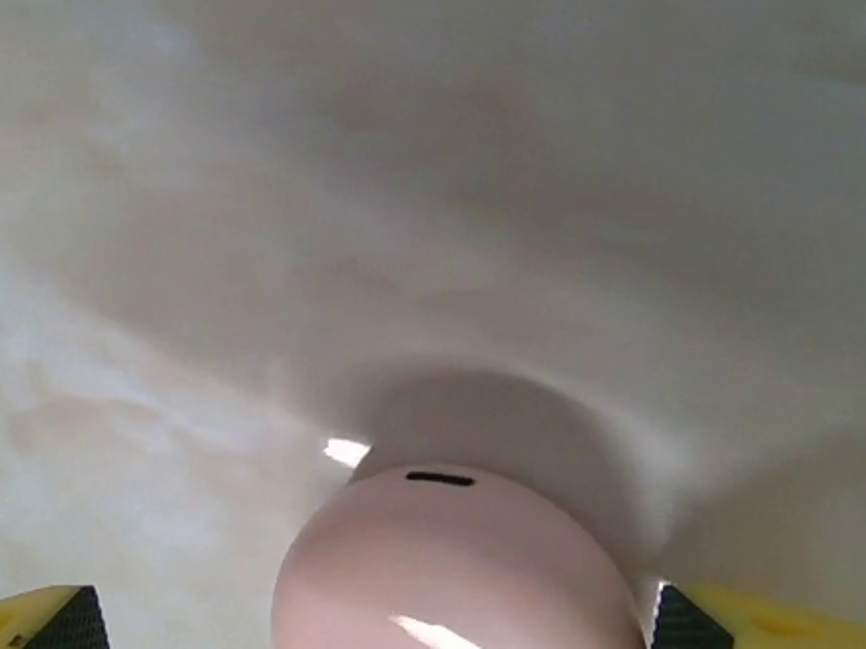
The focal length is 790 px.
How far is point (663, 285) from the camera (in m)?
0.09
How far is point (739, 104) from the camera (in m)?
0.08
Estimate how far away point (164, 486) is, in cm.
12.8
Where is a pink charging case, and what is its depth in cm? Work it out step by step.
Pixel: (460, 638)
Edges: (275, 631), (640, 631)
Span in pixels = 640 - 275 = 365 px
Actual span ≈ 4.6 cm
Distance = focal length · actual span / span in pixels = 790 · 4.6 / 365 = 10.0 cm
